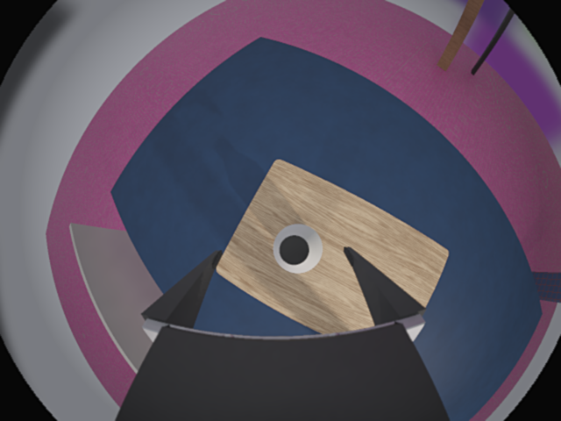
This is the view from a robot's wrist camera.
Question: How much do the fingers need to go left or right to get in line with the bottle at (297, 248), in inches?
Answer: I'd say 0.6in to the right.

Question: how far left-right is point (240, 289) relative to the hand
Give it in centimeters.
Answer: Roughly 8.4cm to the left.

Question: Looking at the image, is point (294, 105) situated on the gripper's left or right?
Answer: right

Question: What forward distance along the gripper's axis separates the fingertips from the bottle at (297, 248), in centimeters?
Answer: About 4.6cm, forward only.

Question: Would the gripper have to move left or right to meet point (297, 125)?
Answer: Point (297, 125)? right.

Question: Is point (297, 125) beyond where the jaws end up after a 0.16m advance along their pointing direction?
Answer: Yes.

